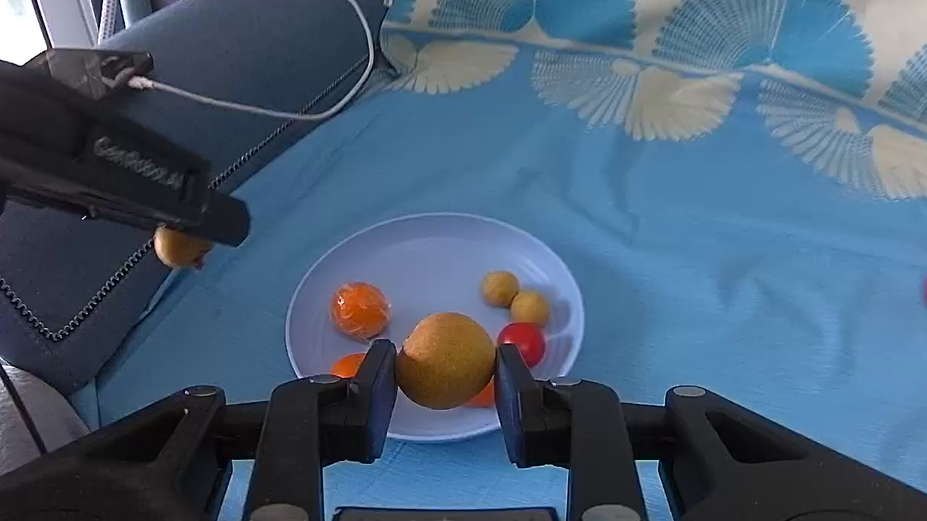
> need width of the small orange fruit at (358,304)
40 millimeters.
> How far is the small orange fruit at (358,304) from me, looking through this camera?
361 millimeters.
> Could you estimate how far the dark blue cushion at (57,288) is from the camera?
329 millimeters.
